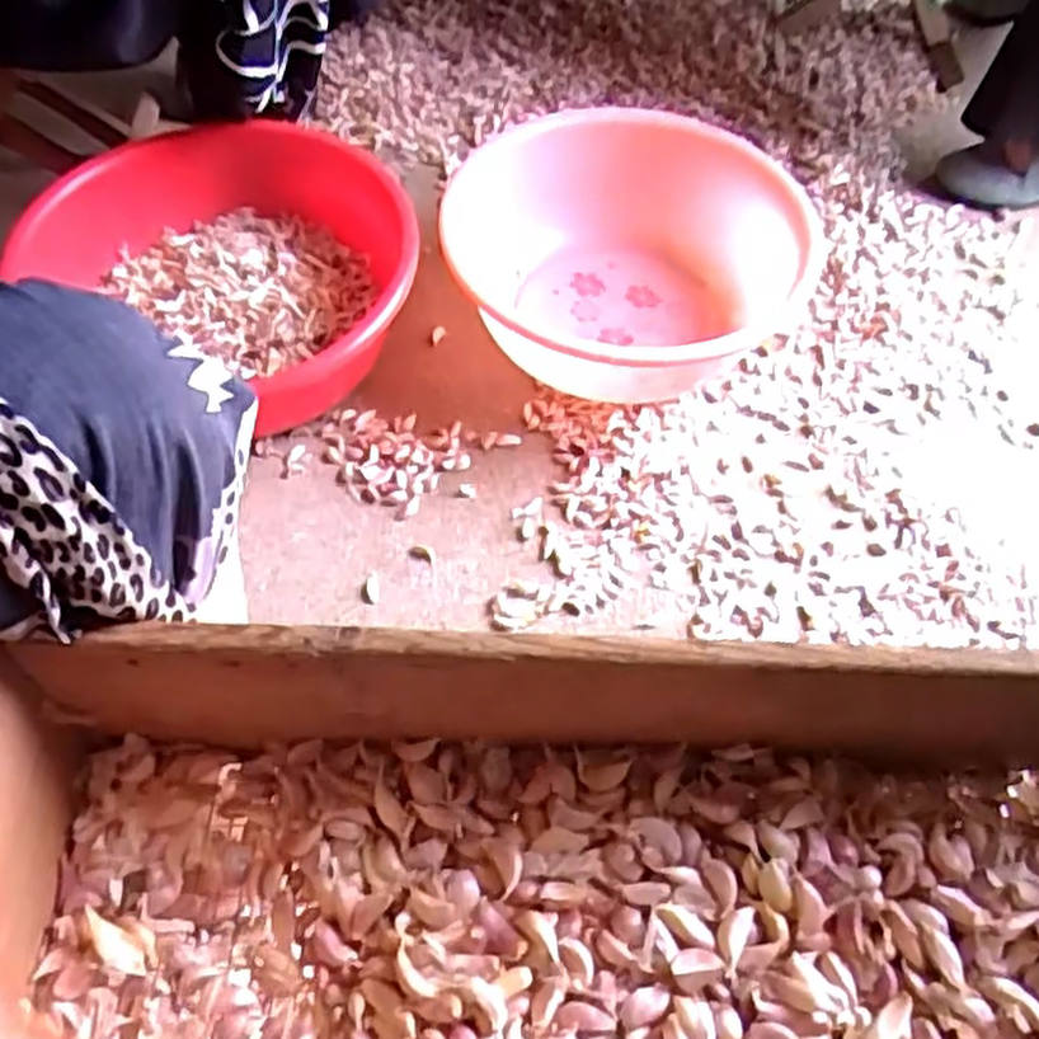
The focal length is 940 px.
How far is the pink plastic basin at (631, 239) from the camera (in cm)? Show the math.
Opposite edges: (441, 253), (826, 253)
True size ≈ 39.8 cm
Size in the image = 826 − 441 = 385 px
Depth = focal length × true size ÷ size in the image = 940 × 39.8 ÷ 385 = 97.2 cm
